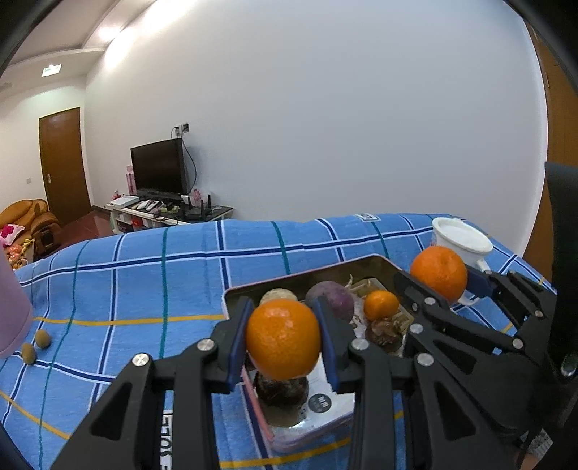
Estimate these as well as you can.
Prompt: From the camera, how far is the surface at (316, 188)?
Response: 48.1 inches.

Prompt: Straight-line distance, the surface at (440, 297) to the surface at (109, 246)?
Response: Best guess: 14.7 inches.

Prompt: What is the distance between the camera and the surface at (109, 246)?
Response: That's 9.8 inches.

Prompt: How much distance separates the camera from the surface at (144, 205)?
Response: It's about 63.2 inches away.

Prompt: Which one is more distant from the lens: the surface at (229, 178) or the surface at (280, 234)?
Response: My answer is the surface at (229, 178).

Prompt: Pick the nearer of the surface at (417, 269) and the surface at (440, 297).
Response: Looks like the surface at (440, 297).

